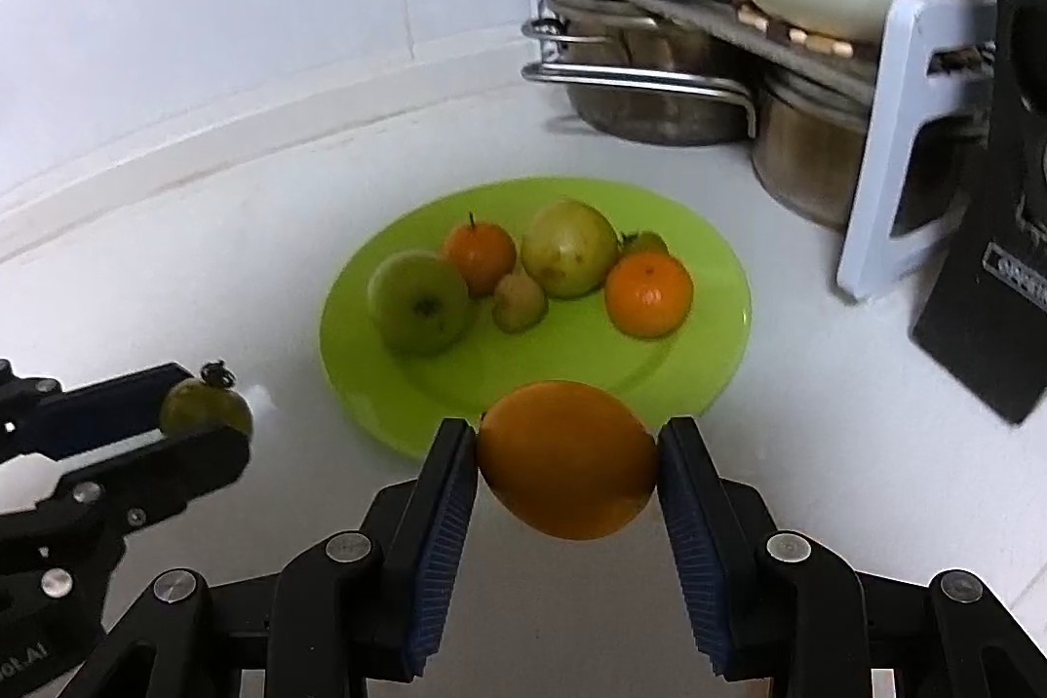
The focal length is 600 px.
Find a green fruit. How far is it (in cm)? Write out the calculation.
Location: (419, 298)
Endpoints: (392, 255), (446, 348)
Apparent size = √((446 - 392)² + (348 - 255)²) = 108 px
True size ≈ 5.1 cm
Distance = focal length × true size / apparent size = 600 × 5.1 / 108 = 28.3 cm
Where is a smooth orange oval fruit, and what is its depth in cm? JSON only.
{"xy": [565, 456], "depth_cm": 10.9}
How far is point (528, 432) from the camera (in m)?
0.113
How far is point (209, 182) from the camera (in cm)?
47.8
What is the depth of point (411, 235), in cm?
35.8
